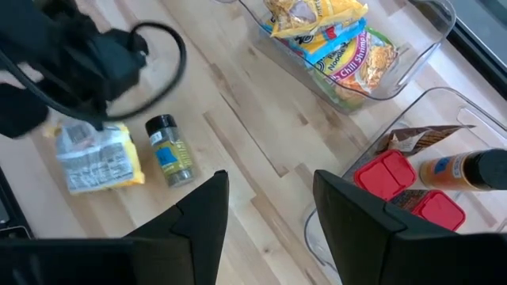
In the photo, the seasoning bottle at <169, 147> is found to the left of the gripper.
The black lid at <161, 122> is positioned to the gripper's left.
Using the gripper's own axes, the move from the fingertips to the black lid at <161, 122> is 0.143 m left, 0.048 m down and 0.263 m forward.
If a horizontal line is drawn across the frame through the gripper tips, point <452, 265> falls below it.
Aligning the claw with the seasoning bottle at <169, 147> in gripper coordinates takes 0.127 m left and 0.080 m down.
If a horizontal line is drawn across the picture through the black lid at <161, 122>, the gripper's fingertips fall below it.
